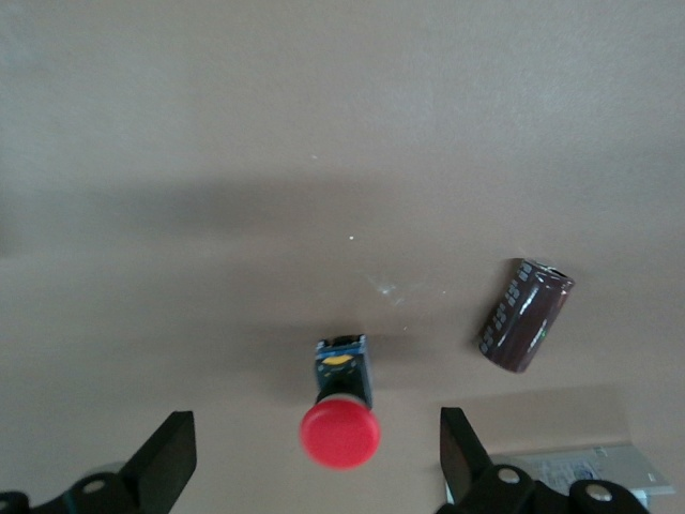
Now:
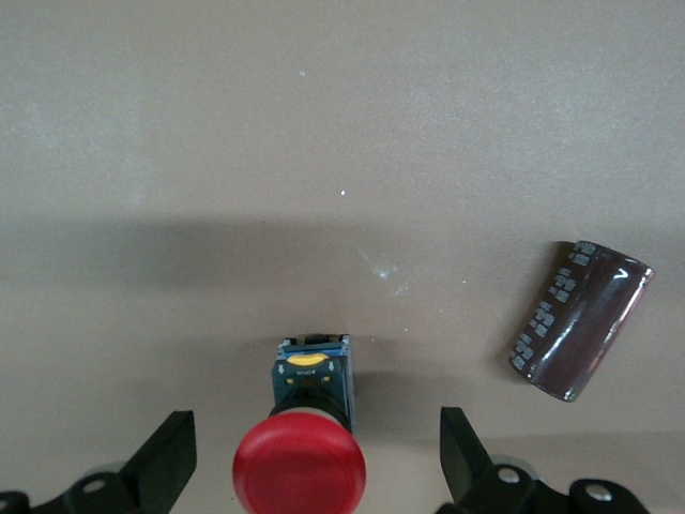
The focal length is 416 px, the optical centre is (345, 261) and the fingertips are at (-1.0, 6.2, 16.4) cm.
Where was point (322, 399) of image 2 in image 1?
[350, 385]
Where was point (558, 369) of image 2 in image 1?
[510, 353]
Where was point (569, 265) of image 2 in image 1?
[517, 278]
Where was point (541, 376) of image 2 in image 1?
[499, 358]
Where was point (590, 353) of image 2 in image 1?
[530, 341]
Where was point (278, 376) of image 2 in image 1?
[319, 372]
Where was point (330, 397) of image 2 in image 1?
[355, 382]
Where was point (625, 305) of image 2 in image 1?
[552, 308]
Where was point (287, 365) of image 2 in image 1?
[324, 365]
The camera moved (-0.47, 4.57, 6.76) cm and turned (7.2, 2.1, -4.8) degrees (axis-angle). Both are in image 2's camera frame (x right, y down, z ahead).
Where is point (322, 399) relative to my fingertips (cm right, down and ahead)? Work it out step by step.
In image 1: (350, 385)
Lens distortion: small
Without the rotation = (350, 385) rotated by (-7.2, -2.1, 4.8) degrees = (321, 444)
Disparity in y = 444 - 399 = 45 px
Pixels from centre = 444 - 261 = 183 px
Depth = (focal length · move down - pixels from centre · move ahead) / disparity = (416 · 4.57 - 183 · 6.76) / 45 = (1901.12 - 1237.08) / 45 = 664.04 / 45 = 14.8 cm
Right of the camera = (x - centre x) · depth / focal length = (322 - 345) · 14.8 / 416 = -0.8 cm
Down from the camera = (y - centre y) · depth / focal length = (399 - 261) · 14.8 / 416 = 4.9 cm
From the fingertips = (right, down, depth) - fingertips = (-0.8, 4.9, 14.8) - (-1.0, 6.2, 16.4) = (0.2, -1.3, -1.6) cm
Between the fingers? maybe
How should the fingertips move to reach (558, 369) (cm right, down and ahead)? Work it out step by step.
In image 1: (510, 353)
Lens distortion: small
Without the rotation = (510, 353) rotated by (-7.2, -2.1, 4.8) degrees = (488, 421)
Disparity in x = 488 - 558 = -70 px
Pixels from centre = 488 - 345 = 143 px
Depth = (focal length · move right - pixels from centre · move ahead) / disparity = (416 · (-0.47) - 143 · 6.76) / (-70) = (-195.52 - 966.68) / (-70) = -1162.2 / (-70) = 16.6 cm
Right of the camera = (x - centre x) · depth / focal length = (558 - 345) · 16.6 / 416 = 8.5 cm
Down from the camera = (y - centre y) · depth / focal length = (369 - 261) · 16.6 / 416 = 4.3 cm
From the fingertips = (right, down, depth) - fingertips = (8.5, 4.3, 16.6) - (-1.0, 6.2, 16.4) = (9.5, -1.9, 0.2) cm
Between the fingers? no
